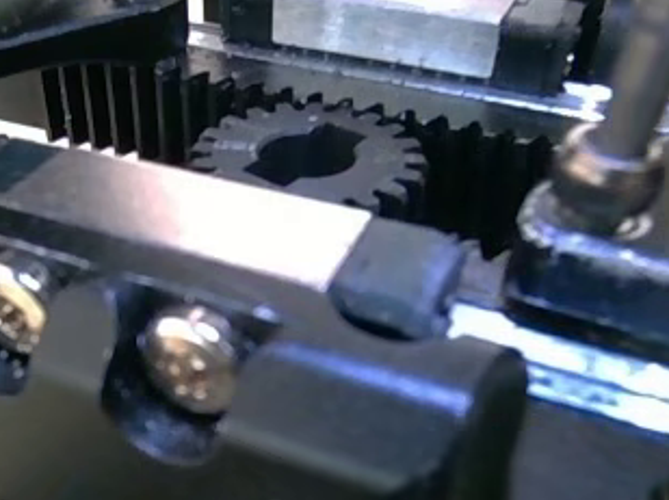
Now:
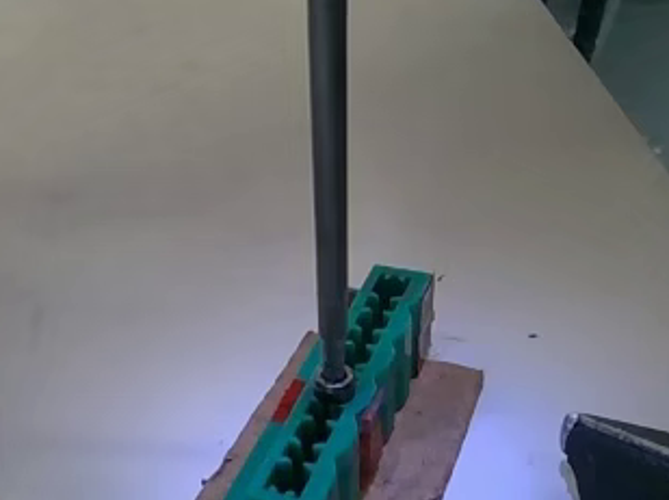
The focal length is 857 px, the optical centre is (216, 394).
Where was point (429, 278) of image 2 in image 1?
out of view
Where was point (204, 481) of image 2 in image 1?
out of view
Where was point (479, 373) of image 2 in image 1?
out of view
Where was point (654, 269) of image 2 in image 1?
out of view
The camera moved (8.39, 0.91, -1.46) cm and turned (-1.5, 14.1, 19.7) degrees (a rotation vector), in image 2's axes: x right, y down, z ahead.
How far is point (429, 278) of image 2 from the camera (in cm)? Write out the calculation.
Match in image 1: out of view, so can't triangulate
Depth ≈ 11.0 cm
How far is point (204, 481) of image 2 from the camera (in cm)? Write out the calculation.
Match in image 1: out of view, so can't triangulate
Depth ≈ 11.2 cm
